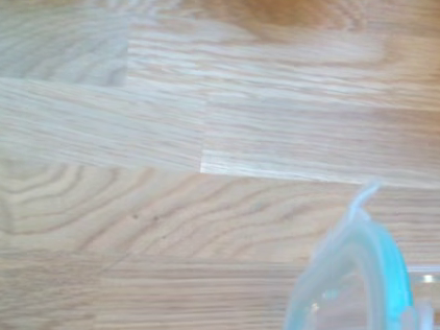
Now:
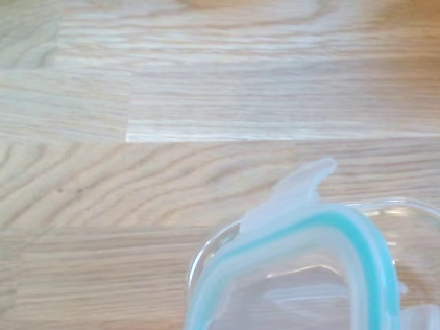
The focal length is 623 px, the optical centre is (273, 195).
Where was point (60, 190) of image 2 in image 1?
[136, 216]
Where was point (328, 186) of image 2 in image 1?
[395, 232]
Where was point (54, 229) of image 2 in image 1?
[131, 255]
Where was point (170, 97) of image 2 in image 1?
[244, 130]
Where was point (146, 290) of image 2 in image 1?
[224, 322]
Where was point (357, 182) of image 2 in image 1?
[420, 230]
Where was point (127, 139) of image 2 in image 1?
[202, 169]
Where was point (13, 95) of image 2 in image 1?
[81, 112]
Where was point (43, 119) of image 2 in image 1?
[115, 141]
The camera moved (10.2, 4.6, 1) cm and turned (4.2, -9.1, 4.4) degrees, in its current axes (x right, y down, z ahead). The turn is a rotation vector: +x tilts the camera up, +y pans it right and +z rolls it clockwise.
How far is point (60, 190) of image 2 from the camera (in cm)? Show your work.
Same point in image 1: (136, 216)
Lens distortion: small
With the camera's turn undone = (136, 216) rotated by (-4.2, 9.1, -4.4) degrees = (240, 268)
Disparity in x = 240 - 60 = 180 px
Pixels from centre = 240 - 273 = -33 px
Depth = (focal length * move right - pixels from centre * move ahead) / disparity = (623 * 10.2 - (-33) * 1) / 180 = (6354.6 - (-33)) / 180 = 6387.6 / 180 = 35.5 cm
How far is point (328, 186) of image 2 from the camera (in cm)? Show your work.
Same point in image 1: (395, 232)
Lens distortion: small
With the camera's turn undone = (395, 232) rotated by (-4.2, 9.1, -4.4) degrees = (508, 267)
Disparity in x = 508 - 328 = 180 px
Pixels from centre = 508 - 273 = 235 px
Depth = (focal length * move right - pixels from centre * move ahead) / disparity = (623 * 10.2 - 235 * 1) / 180 = (6354.6 - 235) / 180 = 6119.6 / 180 = 34.0 cm
